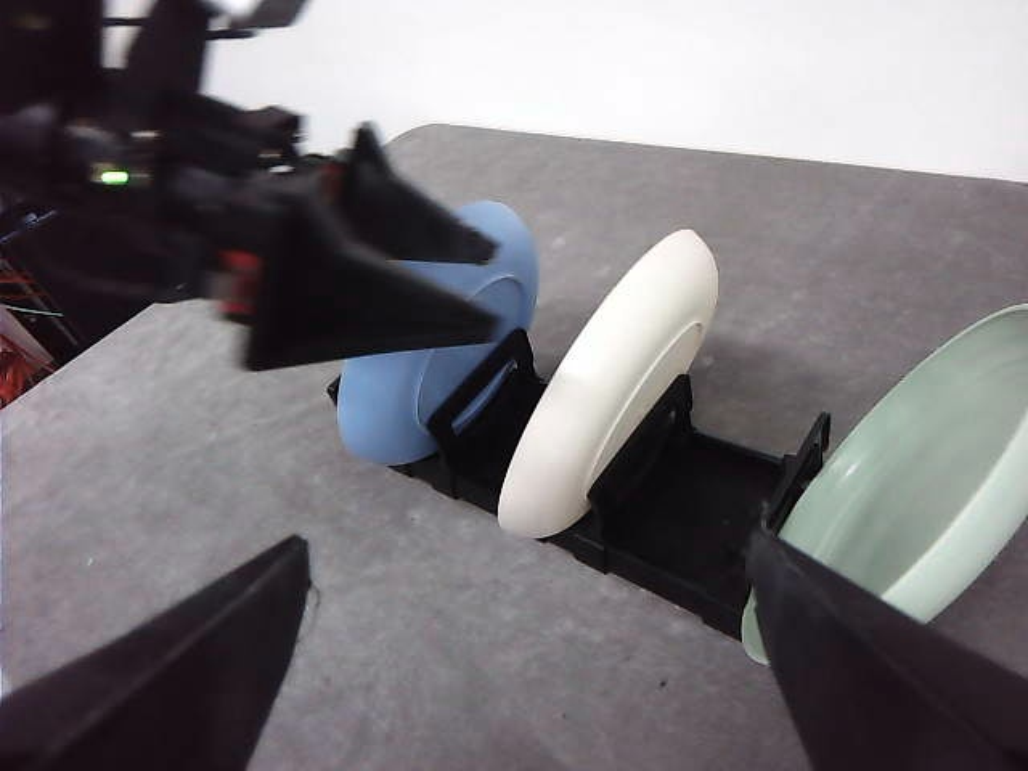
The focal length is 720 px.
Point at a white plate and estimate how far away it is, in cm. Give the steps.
Position in the image: (640, 338)
Edges: (507, 528), (707, 247)
Apparent span = √((707 - 507)² + (528 - 247)²) = 345 px
Real span ≈ 17.8 cm
Depth = focal length × real span / apparent span = 720 × 17.8 / 345 = 37.1 cm
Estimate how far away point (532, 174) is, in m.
0.88
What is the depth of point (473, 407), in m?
0.53
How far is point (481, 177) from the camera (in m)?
0.92
